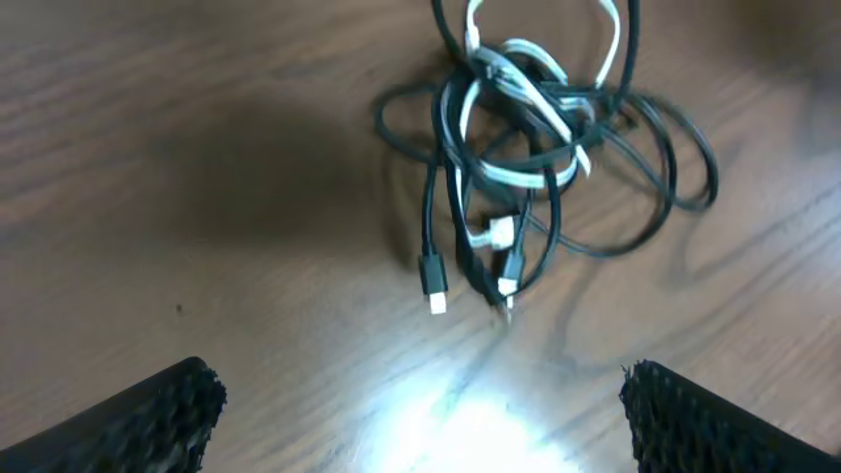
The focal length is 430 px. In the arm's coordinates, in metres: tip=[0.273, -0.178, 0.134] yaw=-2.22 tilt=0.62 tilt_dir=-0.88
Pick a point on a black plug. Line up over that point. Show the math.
Black plug: at (434, 281)
Going straight down, the gripper lands at: (380, 335)
Error right in the image ~ 0.023 m
Error up in the image ~ 0.028 m
Image right, in the arm's axes = (cos(yaw), sin(yaw)) = (cos(-2.22), sin(-2.22)) = (-0.605, -0.797)
Image up, in the arm's axes = (-sin(yaw), cos(yaw)) = (0.797, -0.605)
Move = error right * image right + error up * image up = 0.023 * (-0.605, -0.797) + 0.028 * (0.797, -0.605) = (0.008, -0.035) m
Target = tip + move = (0.273, -0.178) + (0.008, -0.035) = (0.281, -0.213) m
Length of the move = sqrt(0.008**2 + (-0.035)**2) = 0.036 m
Lined up before the move (within 0.02 m)? 0.036 >= 0.02, so no
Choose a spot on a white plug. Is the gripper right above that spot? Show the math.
White plug: at (493, 237)
Going straight down, the gripper lands at: (380, 335)
Error right in the image ~ 0.061 m
Error up in the image ~ 0.054 m
Image right, in the arm's axes = (cos(yaw), sin(yaw)) = (cos(-2.22), sin(-2.22)) = (-0.605, -0.797)
Image up, in the arm's axes = (-sin(yaw), cos(yaw)) = (0.797, -0.605)
Move = error right * image right + error up * image up = 0.061 * (-0.605, -0.797) + 0.054 * (0.797, -0.605) = (0.006, -0.081) m
Target = tip + move = (0.273, -0.178) + (0.006, -0.081) = (0.279, -0.259) m
Length of the move = sqrt(0.006**2 + (-0.081)**2) = 0.081 m
Lined up (within 0.02 m)? 0.081 >= 0.02, so no
